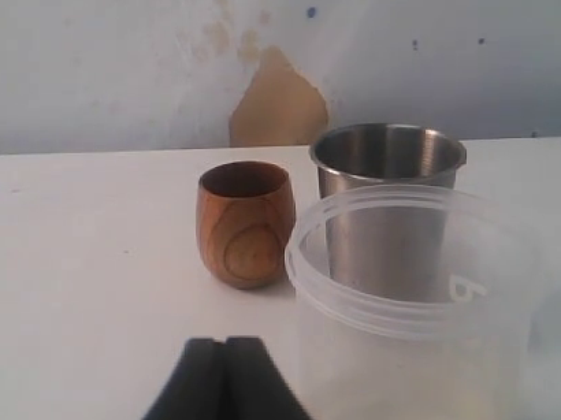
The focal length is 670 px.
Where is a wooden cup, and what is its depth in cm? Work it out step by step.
Position in the image: (246, 212)
Endpoints: (246, 162), (246, 287)
Apparent size = 287 − 162 = 125 px
Physical size ≈ 9.1 cm
Depth = focal length × physical size ÷ apparent size = 670 × 9.1 ÷ 125 = 48.8 cm
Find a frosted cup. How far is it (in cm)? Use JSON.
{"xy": [408, 382], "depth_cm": 22.9}
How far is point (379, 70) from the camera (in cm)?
72.6
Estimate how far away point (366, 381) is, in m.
0.236
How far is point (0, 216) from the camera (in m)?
0.613
